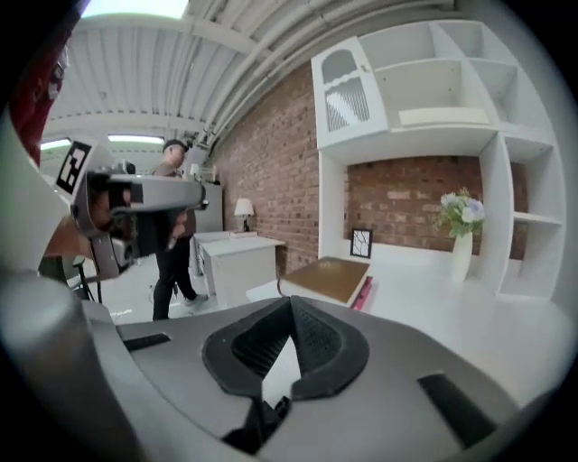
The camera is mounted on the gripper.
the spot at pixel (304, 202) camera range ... 105.2cm
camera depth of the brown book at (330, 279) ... 29.8cm
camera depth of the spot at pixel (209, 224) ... 204.7cm
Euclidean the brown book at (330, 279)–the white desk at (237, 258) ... 78.6cm
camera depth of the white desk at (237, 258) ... 92.1cm
